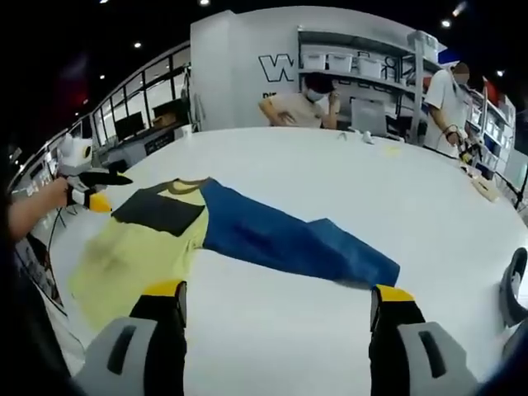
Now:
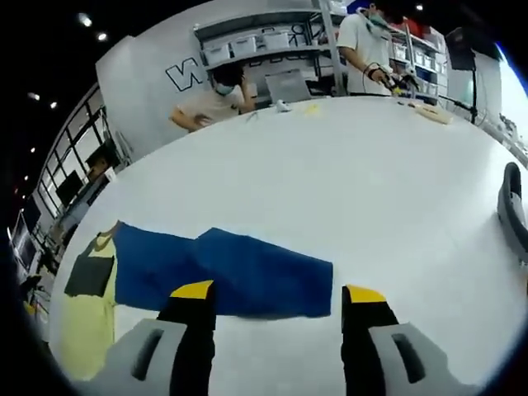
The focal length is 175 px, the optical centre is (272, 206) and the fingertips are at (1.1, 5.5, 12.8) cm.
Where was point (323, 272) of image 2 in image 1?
[393, 268]
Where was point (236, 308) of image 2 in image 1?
[334, 276]
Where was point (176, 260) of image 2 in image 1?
[286, 231]
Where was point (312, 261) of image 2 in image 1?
[388, 260]
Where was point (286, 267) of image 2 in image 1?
[373, 259]
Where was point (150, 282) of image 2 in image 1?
[249, 240]
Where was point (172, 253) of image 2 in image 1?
[281, 225]
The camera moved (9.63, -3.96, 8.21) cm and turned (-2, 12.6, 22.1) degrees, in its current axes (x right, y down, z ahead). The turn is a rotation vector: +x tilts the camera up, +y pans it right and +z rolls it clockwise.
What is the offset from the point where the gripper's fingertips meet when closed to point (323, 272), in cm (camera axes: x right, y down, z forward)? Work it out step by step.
In image 1: (393, 268)
Lens distortion: noticeable, but triangulation still works here
Corrected for the turn = (393, 268) rotated by (2, -12.6, -22.1) degrees = (354, 218)
Disparity in y = 218 - 272 = -54 px
Pixels from centre = 218 - 206 = 12 px
Depth = (focal length * move down - pixels from centre * move ahead) / disparity = (175 * (-3.96) - 12 * 8.21) / (-54) = (-693 - 98.52) / (-54) = -791.52 / (-54) = 14.7 cm
Right of the camera ≈ 4.6 cm
Down from the camera ≈ 6.0 cm
From the fingertips = (right, down, depth) - fingertips = (4.6, 6.0, 14.7) - (1.1, 5.5, 12.8) = (3.5, 0.5, 1.9) cm
Would the fingertips close on that exact spot? no
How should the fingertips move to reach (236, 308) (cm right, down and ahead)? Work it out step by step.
In image 1: (334, 276)
Lens distortion: too large to triangulate
Depth by eye ≈ 13.7 cm
Right of the camera ≈ -3.3 cm
Down from the camera ≈ 9.3 cm
From the fingertips = (right, down, depth) - fingertips = (-3.3, 9.3, 13.7) - (1.1, 5.5, 12.8) = (-4.4, 3.8, 0.9) cm
Would the fingertips close on that exact spot? no
